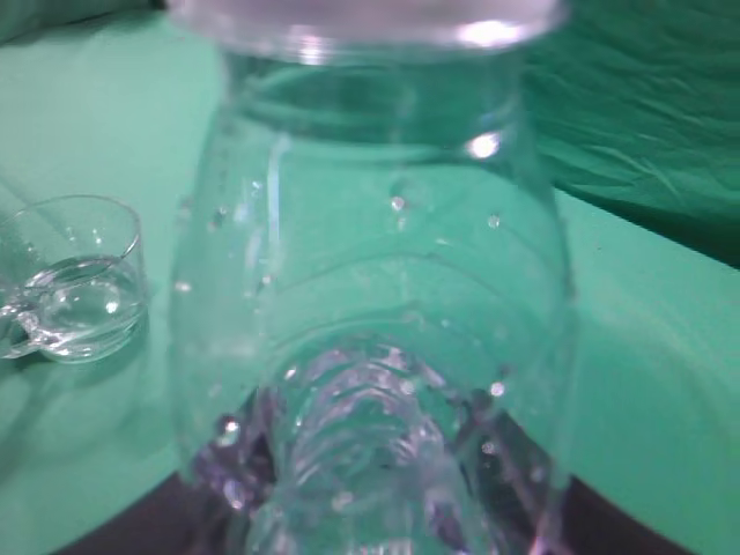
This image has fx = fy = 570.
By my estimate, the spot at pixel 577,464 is 33.6 centimeters from the camera.
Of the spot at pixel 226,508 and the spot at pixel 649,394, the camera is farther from the spot at pixel 649,394.
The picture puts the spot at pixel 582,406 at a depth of 36.6 centimeters.
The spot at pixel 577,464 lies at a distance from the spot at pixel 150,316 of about 29.5 centimeters.
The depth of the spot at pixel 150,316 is 40.1 centimeters.
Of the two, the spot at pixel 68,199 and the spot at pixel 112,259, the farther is the spot at pixel 68,199.
